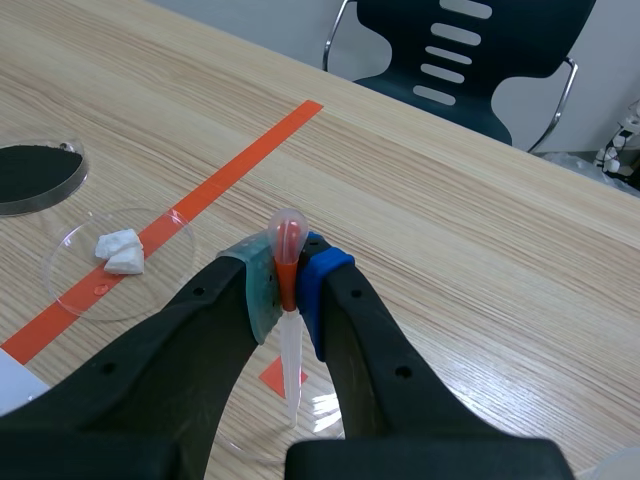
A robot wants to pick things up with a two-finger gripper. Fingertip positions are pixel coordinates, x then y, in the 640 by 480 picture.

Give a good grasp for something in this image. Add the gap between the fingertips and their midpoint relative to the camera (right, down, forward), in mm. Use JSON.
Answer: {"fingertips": [[83, 274], [159, 241]], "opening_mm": 49, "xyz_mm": [-134, 13, 256]}

